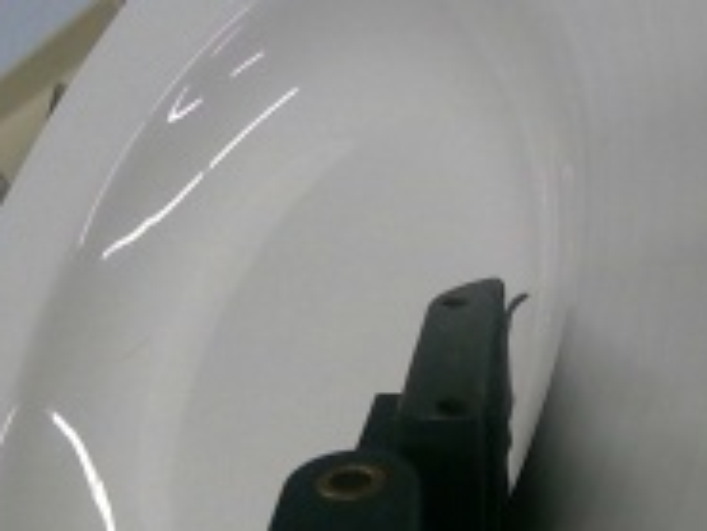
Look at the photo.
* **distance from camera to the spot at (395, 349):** 14.1 centimeters
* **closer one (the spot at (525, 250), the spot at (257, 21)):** the spot at (525, 250)
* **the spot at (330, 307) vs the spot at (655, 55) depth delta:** 7.4 centimeters
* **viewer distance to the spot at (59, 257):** 21.4 centimeters
